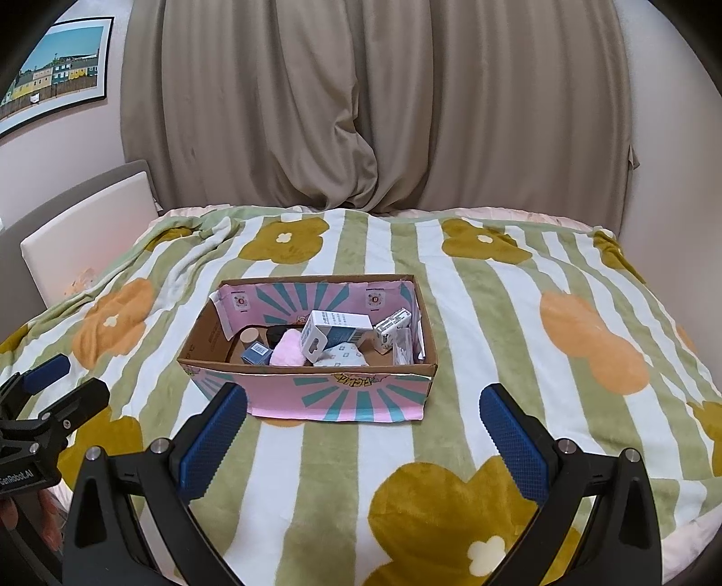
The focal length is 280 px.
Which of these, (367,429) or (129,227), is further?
(129,227)

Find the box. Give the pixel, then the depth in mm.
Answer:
(312, 356), 373 mm

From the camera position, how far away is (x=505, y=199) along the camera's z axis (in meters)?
0.904

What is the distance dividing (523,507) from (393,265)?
54.0cm

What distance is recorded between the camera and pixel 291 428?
1.093 ft

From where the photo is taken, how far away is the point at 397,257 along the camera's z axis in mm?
654

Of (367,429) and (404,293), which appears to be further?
(404,293)

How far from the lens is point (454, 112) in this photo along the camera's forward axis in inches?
29.19

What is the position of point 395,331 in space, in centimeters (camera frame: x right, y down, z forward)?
(4.9, 3.3, 39.9)

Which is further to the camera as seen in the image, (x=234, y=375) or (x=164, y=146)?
(x=164, y=146)

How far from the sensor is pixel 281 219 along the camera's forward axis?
84.7cm

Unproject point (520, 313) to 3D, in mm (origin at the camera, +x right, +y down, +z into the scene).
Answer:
(275, 10, 427)

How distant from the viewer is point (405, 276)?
402 mm

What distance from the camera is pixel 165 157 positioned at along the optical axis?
2.985 feet

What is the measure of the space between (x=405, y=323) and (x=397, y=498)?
0.250m

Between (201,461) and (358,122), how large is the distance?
3.215 ft

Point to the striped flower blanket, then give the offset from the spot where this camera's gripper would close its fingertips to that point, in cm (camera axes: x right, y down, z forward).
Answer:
[474,289], offset (21.6, -7.3, 37.3)

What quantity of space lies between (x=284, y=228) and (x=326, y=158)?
11.32 inches

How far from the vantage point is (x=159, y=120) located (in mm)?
782

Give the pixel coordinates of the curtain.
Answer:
[370, 104]
